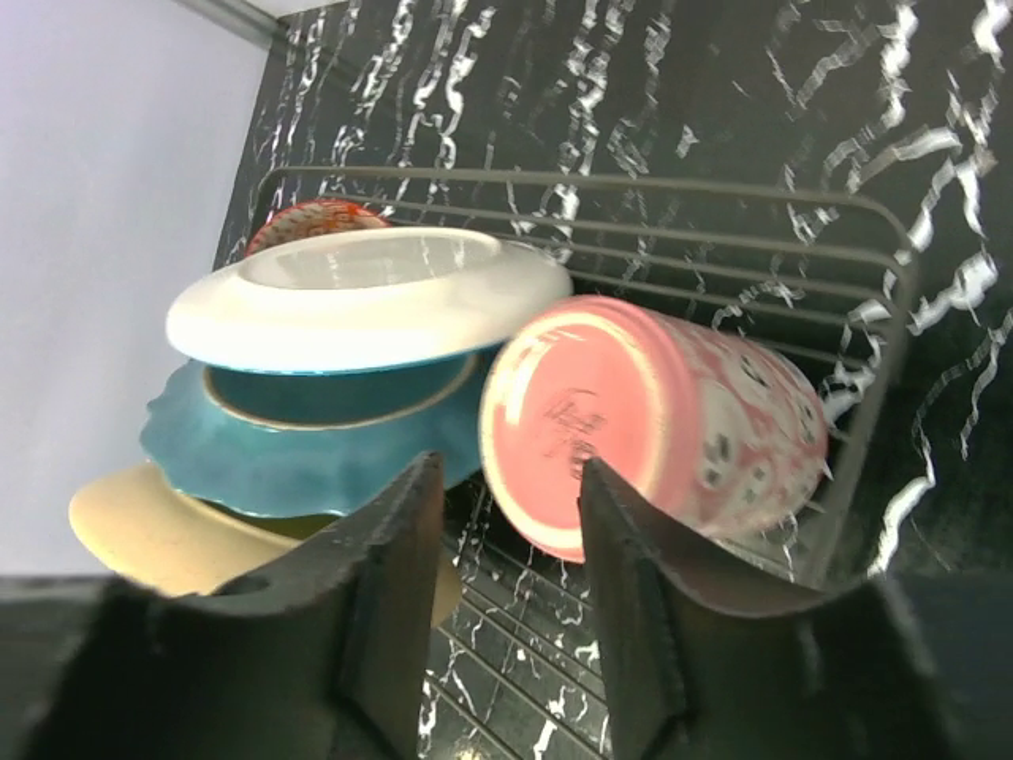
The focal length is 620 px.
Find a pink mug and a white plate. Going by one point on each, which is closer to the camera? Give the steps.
Pink mug: pixel (708, 420), depth ≈ 18.3 cm
White plate: pixel (371, 300), depth ≈ 25.6 cm
Depths: 18.3 < 25.6
Answer: pink mug
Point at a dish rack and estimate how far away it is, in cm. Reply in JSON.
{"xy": [808, 273], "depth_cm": 29.2}
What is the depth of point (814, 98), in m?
0.300
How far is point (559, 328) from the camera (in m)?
0.204
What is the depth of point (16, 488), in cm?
70.0
